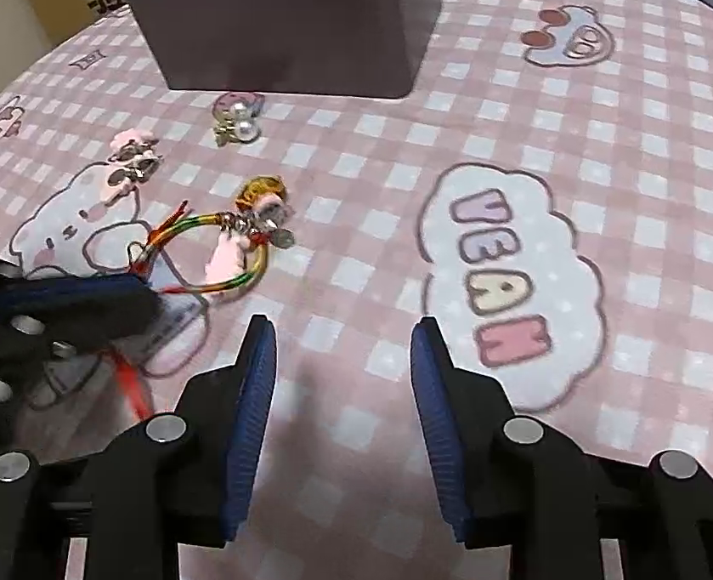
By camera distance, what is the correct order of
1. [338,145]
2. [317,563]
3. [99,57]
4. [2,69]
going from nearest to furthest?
1. [317,563]
2. [338,145]
3. [99,57]
4. [2,69]

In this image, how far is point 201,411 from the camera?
0.09m

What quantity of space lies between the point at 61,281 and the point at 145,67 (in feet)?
0.62

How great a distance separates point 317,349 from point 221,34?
6.07 inches

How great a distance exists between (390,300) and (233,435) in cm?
9.4

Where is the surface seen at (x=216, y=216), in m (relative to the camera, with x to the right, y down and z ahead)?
(-0.056, -0.028, 0.204)

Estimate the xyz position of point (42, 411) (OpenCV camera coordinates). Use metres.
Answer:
(-0.116, 0.050, 0.170)

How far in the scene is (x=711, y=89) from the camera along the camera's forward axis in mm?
196

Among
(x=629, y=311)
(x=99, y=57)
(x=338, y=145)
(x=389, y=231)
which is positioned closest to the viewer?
(x=629, y=311)

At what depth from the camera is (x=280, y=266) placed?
187 millimetres

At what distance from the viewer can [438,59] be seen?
9.23 inches

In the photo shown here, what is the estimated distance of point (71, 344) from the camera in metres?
0.14

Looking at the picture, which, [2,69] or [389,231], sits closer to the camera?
[389,231]

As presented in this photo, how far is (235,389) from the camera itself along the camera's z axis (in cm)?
9.7

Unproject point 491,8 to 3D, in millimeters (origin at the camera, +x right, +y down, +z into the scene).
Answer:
(76, -152, 253)

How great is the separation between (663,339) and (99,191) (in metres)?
0.24

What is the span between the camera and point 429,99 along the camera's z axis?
0.722 ft

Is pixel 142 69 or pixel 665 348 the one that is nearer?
pixel 665 348

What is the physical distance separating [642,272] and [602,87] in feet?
0.33

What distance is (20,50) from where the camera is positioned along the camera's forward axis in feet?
2.78

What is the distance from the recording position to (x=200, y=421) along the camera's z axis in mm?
88

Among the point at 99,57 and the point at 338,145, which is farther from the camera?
the point at 99,57
